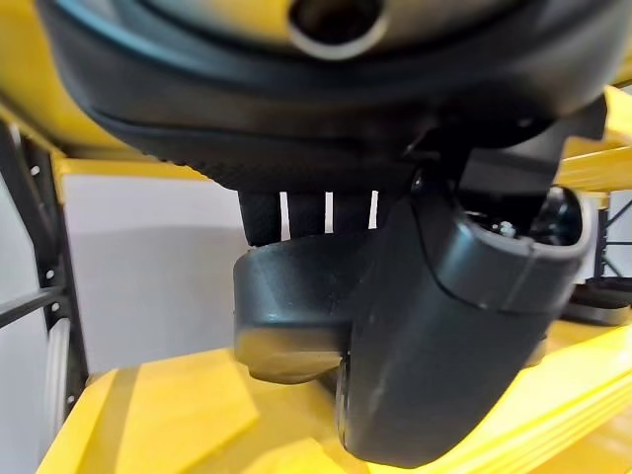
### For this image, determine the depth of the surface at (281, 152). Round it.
6 centimetres.

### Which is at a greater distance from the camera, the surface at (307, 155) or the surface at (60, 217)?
The surface at (60, 217).

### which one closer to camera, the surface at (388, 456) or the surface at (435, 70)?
The surface at (435, 70).

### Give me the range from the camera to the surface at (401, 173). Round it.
7 centimetres.

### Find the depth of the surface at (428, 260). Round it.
6 centimetres.

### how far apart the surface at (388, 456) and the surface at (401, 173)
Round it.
8 centimetres.

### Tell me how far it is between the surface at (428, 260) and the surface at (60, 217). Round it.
59 centimetres.

